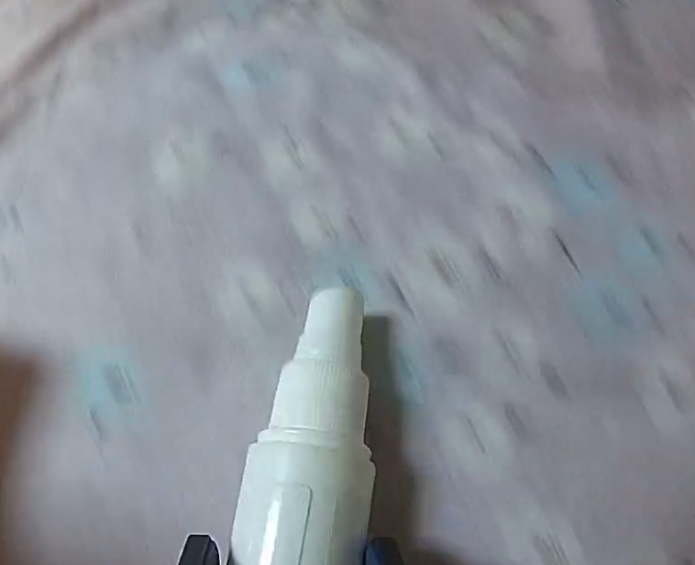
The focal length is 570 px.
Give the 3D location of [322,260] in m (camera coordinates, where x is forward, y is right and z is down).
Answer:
(0.157, -0.007, -0.006)

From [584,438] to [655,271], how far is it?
0.169 ft

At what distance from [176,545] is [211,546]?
3.7 centimetres

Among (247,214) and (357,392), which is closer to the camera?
(357,392)

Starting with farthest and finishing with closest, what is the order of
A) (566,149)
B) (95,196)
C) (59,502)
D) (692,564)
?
1. (95,196)
2. (566,149)
3. (59,502)
4. (692,564)

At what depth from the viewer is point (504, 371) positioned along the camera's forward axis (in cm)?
13.5

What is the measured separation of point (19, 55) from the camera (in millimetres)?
248

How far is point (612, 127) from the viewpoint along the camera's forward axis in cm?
16.1

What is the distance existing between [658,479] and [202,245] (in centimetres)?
14.3

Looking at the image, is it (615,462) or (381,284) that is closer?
(615,462)

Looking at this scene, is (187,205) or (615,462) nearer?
(615,462)

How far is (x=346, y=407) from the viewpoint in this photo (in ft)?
0.385

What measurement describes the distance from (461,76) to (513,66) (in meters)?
0.019

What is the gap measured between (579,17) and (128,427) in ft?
0.688

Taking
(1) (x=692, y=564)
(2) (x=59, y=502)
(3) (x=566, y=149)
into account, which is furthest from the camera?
(3) (x=566, y=149)

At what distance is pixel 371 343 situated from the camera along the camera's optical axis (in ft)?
0.475

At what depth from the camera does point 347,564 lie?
9.6 cm

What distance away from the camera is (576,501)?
119mm

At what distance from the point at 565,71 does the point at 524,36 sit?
21 mm

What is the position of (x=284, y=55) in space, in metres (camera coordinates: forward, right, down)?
(0.199, -0.021, -0.086)

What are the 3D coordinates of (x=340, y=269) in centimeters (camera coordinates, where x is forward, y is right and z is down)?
(15.5, -0.2, -0.4)

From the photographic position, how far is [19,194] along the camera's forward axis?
199 millimetres

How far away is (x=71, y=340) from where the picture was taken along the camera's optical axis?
0.534 feet
